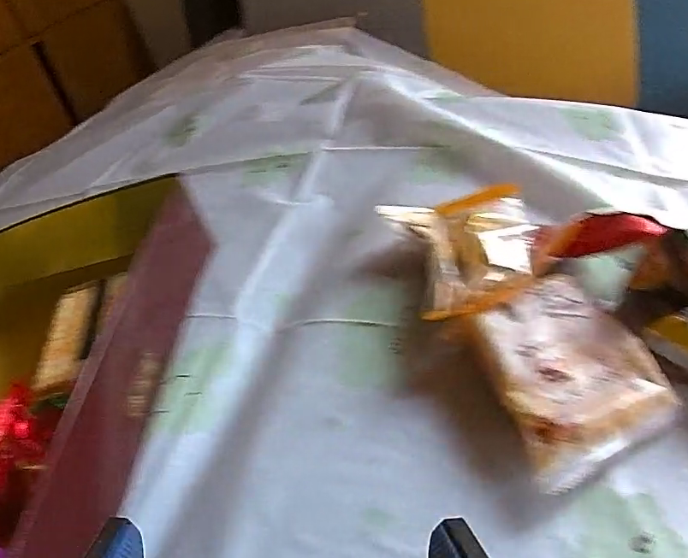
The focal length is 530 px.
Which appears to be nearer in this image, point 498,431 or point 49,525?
point 49,525

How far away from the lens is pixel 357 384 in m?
0.22

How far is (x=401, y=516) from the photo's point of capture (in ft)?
0.55

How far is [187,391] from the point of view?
0.24 metres

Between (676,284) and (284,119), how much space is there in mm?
346

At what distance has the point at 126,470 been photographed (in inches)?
7.64

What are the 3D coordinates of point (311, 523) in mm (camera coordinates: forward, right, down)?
(171, -11, 86)

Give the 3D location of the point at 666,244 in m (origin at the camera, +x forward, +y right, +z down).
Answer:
(0.209, 0.147, -0.023)

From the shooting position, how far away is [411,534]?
0.532ft

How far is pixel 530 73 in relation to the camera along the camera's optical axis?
33.49 inches

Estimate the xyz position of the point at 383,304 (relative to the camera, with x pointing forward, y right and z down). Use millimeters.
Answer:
(252, 19, 12)

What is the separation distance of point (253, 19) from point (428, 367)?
985 millimetres

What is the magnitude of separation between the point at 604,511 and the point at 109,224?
0.33 meters

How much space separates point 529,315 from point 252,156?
278mm

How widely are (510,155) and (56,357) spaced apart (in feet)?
0.95

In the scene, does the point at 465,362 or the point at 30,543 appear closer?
the point at 30,543

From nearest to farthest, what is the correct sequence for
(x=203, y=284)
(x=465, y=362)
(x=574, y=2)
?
(x=465, y=362) < (x=203, y=284) < (x=574, y=2)

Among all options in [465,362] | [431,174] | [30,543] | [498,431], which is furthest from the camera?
[431,174]

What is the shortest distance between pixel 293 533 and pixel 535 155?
0.27m

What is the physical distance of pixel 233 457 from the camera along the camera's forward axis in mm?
201

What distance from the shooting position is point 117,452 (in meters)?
0.19

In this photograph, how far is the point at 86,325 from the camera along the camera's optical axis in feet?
0.83

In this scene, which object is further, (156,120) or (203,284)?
(156,120)
